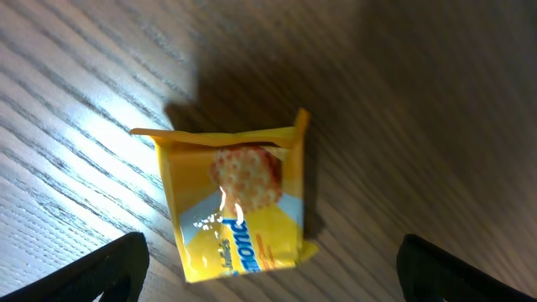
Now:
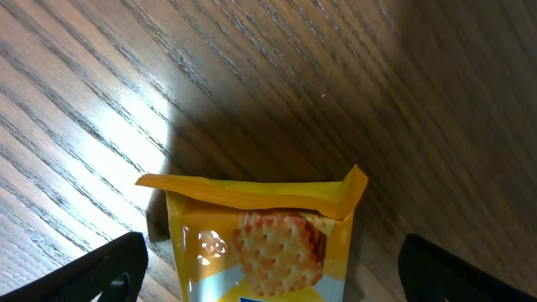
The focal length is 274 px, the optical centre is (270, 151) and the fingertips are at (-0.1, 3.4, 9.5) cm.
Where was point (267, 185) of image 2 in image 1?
[235, 134]
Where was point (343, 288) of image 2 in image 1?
[301, 205]
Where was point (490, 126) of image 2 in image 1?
[405, 74]
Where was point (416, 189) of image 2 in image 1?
[355, 128]
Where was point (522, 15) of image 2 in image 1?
out of view
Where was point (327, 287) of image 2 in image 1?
[288, 203]
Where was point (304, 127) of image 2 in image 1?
[260, 84]
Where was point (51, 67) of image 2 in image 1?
[44, 47]
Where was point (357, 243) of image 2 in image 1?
[314, 179]
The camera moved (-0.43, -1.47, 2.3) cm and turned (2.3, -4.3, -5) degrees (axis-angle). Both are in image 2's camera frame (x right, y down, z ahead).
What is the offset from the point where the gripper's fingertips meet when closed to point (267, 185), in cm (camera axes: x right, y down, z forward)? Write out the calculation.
In image 1: (235, 134)
Lens distortion: small
Corrected for the turn = (235, 134) rotated by (-2.3, 4.3, 5) degrees = (257, 143)
Disparity in y = 143 − 185 = -42 px
Pixels from centre = 143 − 151 = -8 px
Depth = (focal length × move down − pixels from centre × move ahead) / disparity = (274 × (-1.47) − (-8) × 2.3) / (-42) = (-402.78 − (-18.4)) / (-42) = -384.38 / (-42) = 9.2 cm
Right of the camera = (x − centre x) × depth / focal length = (267 − 270) × 9.2 / 274 = -0.1 cm
Down from the camera = (y − centre y) × depth / focal length = (185 − 151) × 9.2 / 274 = 1.1 cm
From the fingertips = (right, down, depth) − fingertips = (-0.1, 1.1, 9.2) − (-0.1, 3.4, 9.5) = (0.0, -2.3, -0.3) cm
Between the fingers? no
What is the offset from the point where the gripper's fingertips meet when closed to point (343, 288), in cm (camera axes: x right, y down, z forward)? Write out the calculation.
In image 1: (301, 205)
Lens distortion: small
Corrected for the turn = (301, 205) rotated by (-2.3, 4.3, 5) degrees = (317, 221)
Disparity in y = 221 − 288 = -67 px
Pixels from centre = 221 − 151 = 70 px
Depth = (focal length × move down − pixels from centre × move ahead) / disparity = (274 × (-1.47) − 70 × 2.3) / (-67) = (-402.78 − 161) / (-67) = -563.78 / (-67) = 8.4 cm
Right of the camera = (x − centre x) × depth / focal length = (343 − 270) × 8.4 / 274 = 2.2 cm
Down from the camera = (y − centre y) × depth / focal length = (288 − 151) × 8.4 / 274 = 4.2 cm
From the fingertips = (right, down, depth) − fingertips = (2.2, 4.2, 8.4) − (-0.1, 3.4, 9.5) = (2.3, 0.8, -1.1) cm
Between the fingers? maybe
